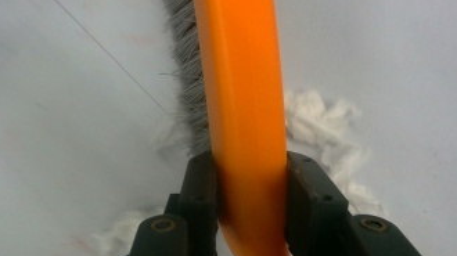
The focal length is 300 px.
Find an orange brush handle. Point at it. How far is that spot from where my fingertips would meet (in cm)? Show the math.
Where the fingertips would meet: pixel (246, 177), depth ~ 11.2 cm
Orange brush handle: pixel (236, 20), depth ~ 8.5 cm
Forward = object depth - fingertip depth = 8.5 - 11.2 = -2.7 cm
Right of the fingertips ~ -0.5 cm
Down from the fingertips ~ -4.6 cm
Straight-line distance = sqrt(forward**2 + right**2 + down**2) = sqrt((-2.7)**2 + (-0.5)**2 + (-4.6)**2) = 5.4 cm
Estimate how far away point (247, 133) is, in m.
0.09
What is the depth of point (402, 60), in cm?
16.3
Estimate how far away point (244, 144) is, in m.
0.09
